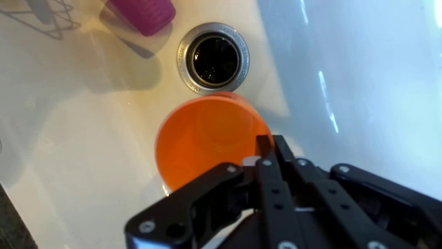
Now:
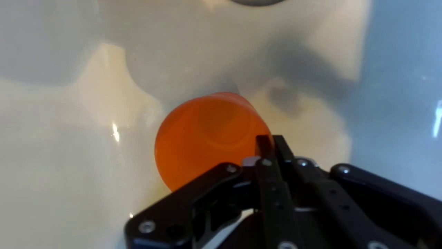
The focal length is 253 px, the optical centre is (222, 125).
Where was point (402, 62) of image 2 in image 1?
[308, 99]
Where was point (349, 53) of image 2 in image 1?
[280, 103]
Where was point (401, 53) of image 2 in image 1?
[305, 95]
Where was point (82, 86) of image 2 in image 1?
[139, 171]
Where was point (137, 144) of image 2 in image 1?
hidden
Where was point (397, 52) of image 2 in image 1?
[303, 95]
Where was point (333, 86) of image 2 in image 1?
[279, 123]
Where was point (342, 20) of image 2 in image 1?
[269, 89]
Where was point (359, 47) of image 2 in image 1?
[283, 99]
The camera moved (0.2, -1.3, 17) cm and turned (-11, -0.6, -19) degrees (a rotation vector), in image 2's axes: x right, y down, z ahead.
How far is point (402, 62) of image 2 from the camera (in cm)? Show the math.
Match in image 1: (308, 99)
Lens distortion: small
With the camera's turn undone = (308, 99) rotated by (11, 0.6, 19) degrees = (325, 80)
Parallax in x = 325 - 402 = -77 px
Pixels from centre = 325 - 222 = 103 px
Depth = (focal length × move right - pixels from centre × move ahead) / parallax = (253 × 0.2 - 103 × 17) / (-77) = (50.6 - 1751) / (-77) = -1700.4 / (-77) = 22.1 cm
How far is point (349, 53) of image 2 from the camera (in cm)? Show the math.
Match in image 1: (280, 103)
Lens distortion: small
With the camera's turn undone = (280, 103) rotated by (11, 0.6, 19) degrees = (297, 75)
Parallax in x = 297 - 349 = -52 px
Pixels from centre = 297 - 222 = 75 px
Depth = (focal length × move right - pixels from centre × move ahead) / parallax = (253 × 0.2 - 75 × 17) / (-52) = (50.6 - 1275) / (-52) = -1224.4 / (-52) = 23.5 cm
